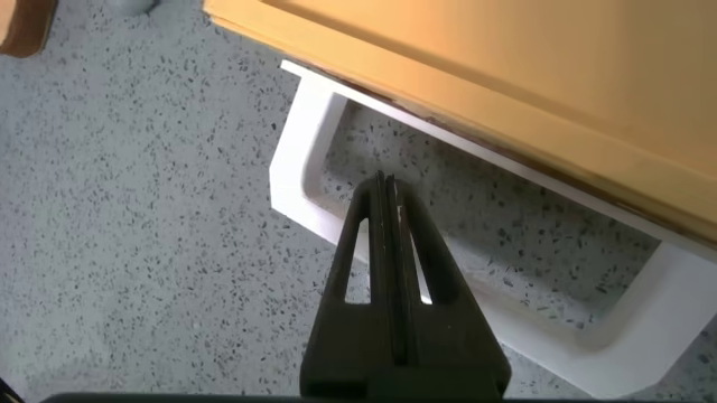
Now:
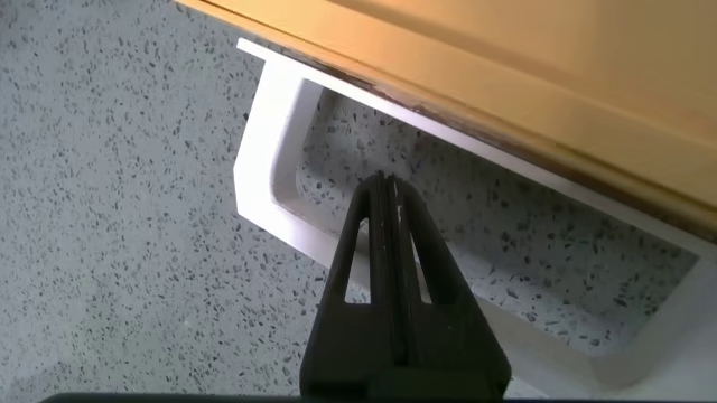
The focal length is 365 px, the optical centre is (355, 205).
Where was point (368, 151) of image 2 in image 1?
[382, 158]
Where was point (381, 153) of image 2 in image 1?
[394, 160]
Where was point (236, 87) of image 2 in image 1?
[266, 101]
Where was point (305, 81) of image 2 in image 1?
[335, 94]
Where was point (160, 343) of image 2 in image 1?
[188, 331]
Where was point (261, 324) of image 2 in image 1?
[282, 312]
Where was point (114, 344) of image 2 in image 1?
[144, 332]
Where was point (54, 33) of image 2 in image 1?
[102, 51]
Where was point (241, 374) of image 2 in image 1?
[262, 359]
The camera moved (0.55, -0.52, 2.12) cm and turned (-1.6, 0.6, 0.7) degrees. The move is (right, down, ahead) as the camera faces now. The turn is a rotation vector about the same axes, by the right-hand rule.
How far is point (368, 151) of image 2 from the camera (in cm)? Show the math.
Same point in image 1: (382, 158)
Lens distortion: small
With the camera's turn undone = (382, 158) rotated by (1.6, -0.6, -0.7) degrees = (378, 147)
Parallax in x = 378 - 368 = 10 px
Pixels from centre = 378 - 355 = 23 px
Depth = (focal length · move right - pixels from centre · move ahead) / parallax = (365 · 0.55 - 23 · 2.12) / 10 = (200.75 - 48.76) / 10 = 151.99 / 10 = 15.2 cm
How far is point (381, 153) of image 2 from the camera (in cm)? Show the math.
Same point in image 1: (394, 160)
Lens distortion: small
With the camera's turn undone = (394, 160) rotated by (1.6, -0.6, -0.7) degrees = (390, 149)
Parallax in x = 390 - 381 = 9 px, too small to triangulate
Depth ≈ 14.6 cm
